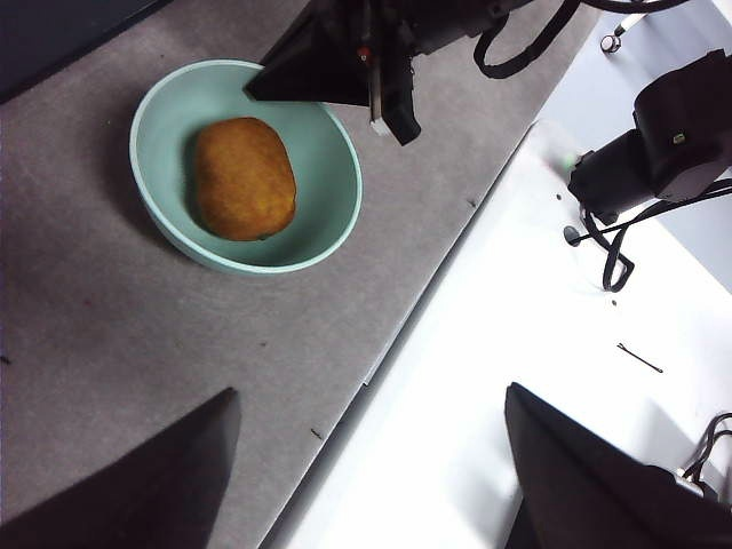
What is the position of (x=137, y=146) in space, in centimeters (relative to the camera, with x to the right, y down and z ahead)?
(-11.0, -6.0, 24.3)

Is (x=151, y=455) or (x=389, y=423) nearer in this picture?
(x=151, y=455)

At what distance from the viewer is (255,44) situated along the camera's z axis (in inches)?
14.17

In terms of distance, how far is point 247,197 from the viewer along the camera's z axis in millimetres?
277

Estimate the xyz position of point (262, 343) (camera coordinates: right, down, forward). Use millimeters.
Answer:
(-65, 40, 300)

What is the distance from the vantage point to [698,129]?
0.35 meters

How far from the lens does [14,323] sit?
246 mm

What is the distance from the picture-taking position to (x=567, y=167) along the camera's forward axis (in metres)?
0.49

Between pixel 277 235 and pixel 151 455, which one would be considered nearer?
pixel 151 455

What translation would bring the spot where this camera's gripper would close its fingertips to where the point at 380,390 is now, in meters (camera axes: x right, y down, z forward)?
(0.003, 0.043, 0.205)

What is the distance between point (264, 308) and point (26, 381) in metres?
0.12

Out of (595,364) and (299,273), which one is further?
(595,364)

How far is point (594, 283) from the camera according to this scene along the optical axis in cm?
45.6

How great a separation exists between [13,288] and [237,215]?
0.11 metres

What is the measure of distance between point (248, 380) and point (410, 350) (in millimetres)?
110

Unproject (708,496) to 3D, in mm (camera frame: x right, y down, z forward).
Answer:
(285, 189, 443)

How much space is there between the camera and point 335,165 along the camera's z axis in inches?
12.28

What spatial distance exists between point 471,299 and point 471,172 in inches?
4.29

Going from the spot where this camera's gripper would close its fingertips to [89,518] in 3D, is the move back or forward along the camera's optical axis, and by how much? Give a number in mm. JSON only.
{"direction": "back", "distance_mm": 51}

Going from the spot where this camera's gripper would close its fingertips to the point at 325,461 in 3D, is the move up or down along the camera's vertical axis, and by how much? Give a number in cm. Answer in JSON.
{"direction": "down", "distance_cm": 7.8}

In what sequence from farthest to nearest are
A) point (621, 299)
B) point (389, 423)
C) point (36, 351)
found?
1. point (621, 299)
2. point (389, 423)
3. point (36, 351)

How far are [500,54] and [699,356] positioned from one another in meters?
0.34

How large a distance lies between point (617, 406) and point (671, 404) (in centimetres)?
7.2

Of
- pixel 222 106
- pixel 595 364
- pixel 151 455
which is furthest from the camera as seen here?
pixel 595 364

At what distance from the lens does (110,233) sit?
0.912ft

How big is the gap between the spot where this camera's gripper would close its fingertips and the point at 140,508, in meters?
0.06

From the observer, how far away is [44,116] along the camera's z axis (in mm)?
279
